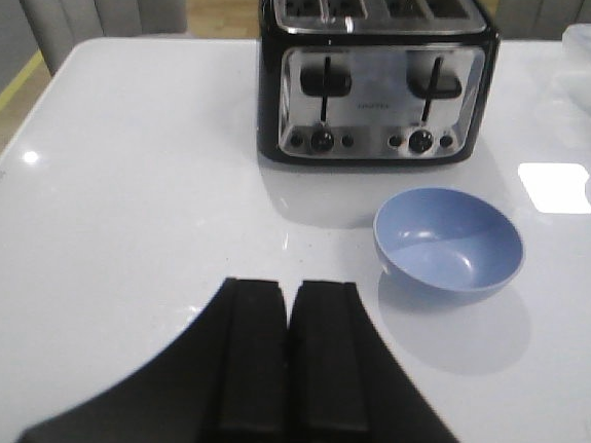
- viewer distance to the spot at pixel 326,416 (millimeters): 75
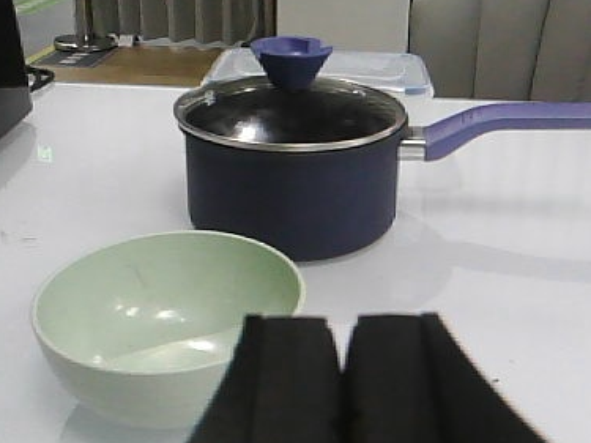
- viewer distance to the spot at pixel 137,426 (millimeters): 380
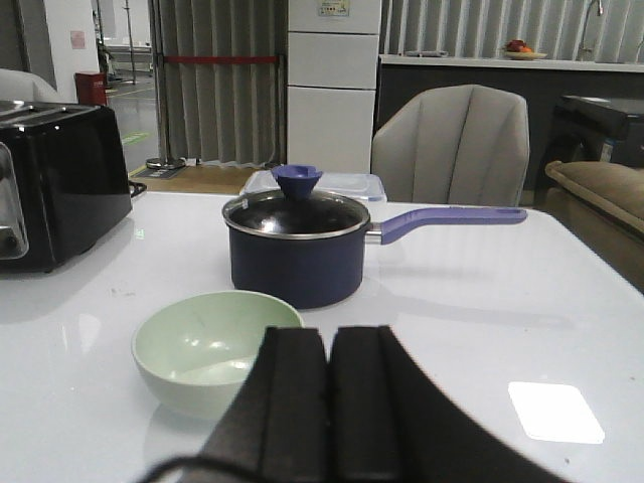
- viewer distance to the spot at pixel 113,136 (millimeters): 739
